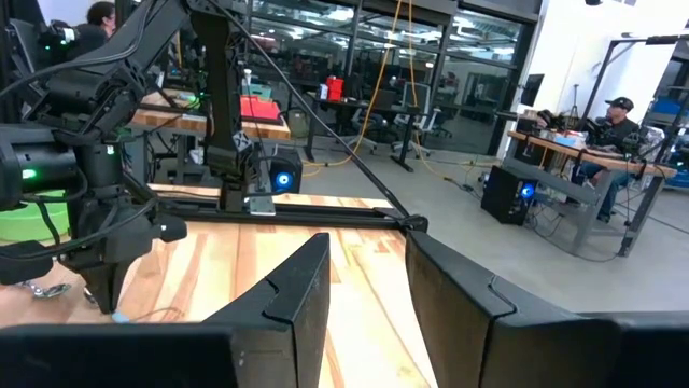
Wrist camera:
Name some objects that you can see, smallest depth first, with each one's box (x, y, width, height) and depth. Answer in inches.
- wooden workbench: [0, 194, 436, 194], 18.0 in
- black computer tower: [269, 148, 34, 45], 96.3 in
- wooden workbench: [507, 131, 169, 47], 111.3 in
- black computer tower: [481, 166, 56, 59], 132.9 in
- black baseball cap: [605, 97, 29, 15], 134.8 in
- black monitor: [520, 74, 24, 33], 147.2 in
- black monitor: [344, 72, 19, 28], 169.5 in
- black desk: [305, 93, 122, 79], 191.5 in
- office chair: [341, 107, 47, 47], 192.0 in
- office chair: [391, 82, 49, 76], 201.8 in
- office chair: [430, 112, 23, 26], 211.1 in

